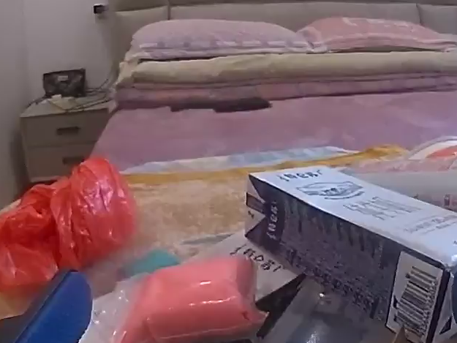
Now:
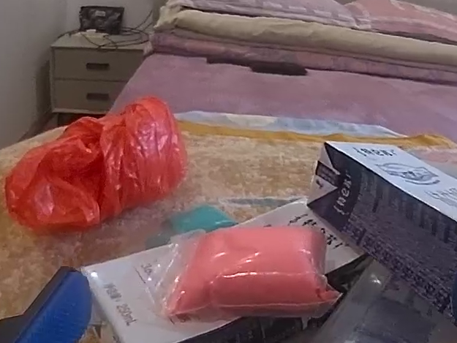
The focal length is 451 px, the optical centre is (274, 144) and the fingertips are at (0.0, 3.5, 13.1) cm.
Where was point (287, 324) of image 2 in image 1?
out of view
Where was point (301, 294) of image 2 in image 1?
[229, 318]
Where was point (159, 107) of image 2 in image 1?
[103, 165]
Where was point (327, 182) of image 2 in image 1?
[257, 211]
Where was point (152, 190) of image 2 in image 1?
[106, 243]
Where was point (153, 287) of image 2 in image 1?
[101, 330]
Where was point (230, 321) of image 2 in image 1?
out of view
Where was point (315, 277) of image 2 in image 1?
[241, 301]
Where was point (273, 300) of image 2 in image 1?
[205, 327]
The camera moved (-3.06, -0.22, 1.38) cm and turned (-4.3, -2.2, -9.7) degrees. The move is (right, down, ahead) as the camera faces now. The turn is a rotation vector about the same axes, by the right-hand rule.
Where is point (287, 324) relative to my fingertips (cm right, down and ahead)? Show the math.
Same point in image 1: out of view, so can't triangulate
Depth ≈ 18.9 cm
Right of the camera ≈ 0.6 cm
Down from the camera ≈ 8.0 cm
From the fingertips = (right, down, depth) − fingertips = (0.6, 8.0, 18.9) − (0.0, 3.5, 13.1) = (0.6, 4.5, 5.8) cm
Is that point where the fingertips would close? no
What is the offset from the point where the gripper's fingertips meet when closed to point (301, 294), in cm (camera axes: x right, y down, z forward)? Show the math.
Same point in image 1: (229, 318)
Lens distortion: large, but it mostly cancels out here
Corrected for the turn = (229, 318) rotated by (4.3, 2.2, 9.7) degrees = (222, 271)
Shift in x = 222 − 301 = -79 px
Pixels from centre = 222 − 274 = -52 px
Depth = (focal length × move right − pixels from centre × move ahead) / shift = (451 × (-3.06) − (-52) × 1.38) / (-79) = (-1380.06 − (-71.76)) / (-79) = -1308.3 / (-79) = 16.6 cm
Right of the camera ≈ 1.1 cm
Down from the camera ≈ 5.7 cm
From the fingertips = (right, down, depth) − fingertips = (1.1, 5.7, 16.6) − (0.0, 3.5, 13.1) = (1.1, 2.2, 3.5) cm
Is that point where the fingertips would close? no
